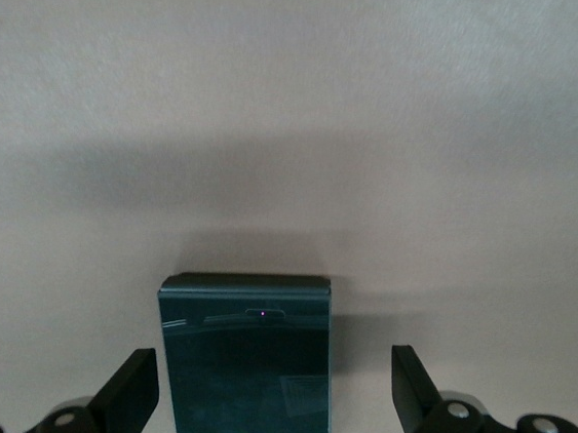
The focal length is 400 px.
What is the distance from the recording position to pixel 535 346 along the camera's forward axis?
0.556 feet

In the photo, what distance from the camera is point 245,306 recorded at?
0.16 meters

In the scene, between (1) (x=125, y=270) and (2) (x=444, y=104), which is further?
(1) (x=125, y=270)

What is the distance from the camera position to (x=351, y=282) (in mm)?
170

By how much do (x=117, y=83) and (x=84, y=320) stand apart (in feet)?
0.36

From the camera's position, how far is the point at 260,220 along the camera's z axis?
16.6cm

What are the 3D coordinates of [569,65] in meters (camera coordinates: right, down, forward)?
(0.102, -0.055, 0.139)

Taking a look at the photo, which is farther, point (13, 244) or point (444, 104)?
point (13, 244)

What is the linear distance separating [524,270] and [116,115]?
0.18 m

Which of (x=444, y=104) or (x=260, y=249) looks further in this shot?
(x=260, y=249)

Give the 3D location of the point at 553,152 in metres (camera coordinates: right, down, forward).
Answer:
(0.102, -0.025, 0.147)

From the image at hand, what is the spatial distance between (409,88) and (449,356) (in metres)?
0.12

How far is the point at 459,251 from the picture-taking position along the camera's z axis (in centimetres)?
16.1

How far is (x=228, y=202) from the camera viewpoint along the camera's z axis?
16.5 cm

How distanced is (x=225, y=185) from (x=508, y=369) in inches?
5.84

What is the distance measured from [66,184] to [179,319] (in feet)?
0.25

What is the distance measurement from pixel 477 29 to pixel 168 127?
0.12m

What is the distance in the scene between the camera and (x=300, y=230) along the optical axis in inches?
6.51

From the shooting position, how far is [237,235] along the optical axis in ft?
0.55

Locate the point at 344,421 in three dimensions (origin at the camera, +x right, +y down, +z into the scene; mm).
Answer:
(26, 98, 189)

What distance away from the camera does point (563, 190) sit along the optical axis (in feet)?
0.49
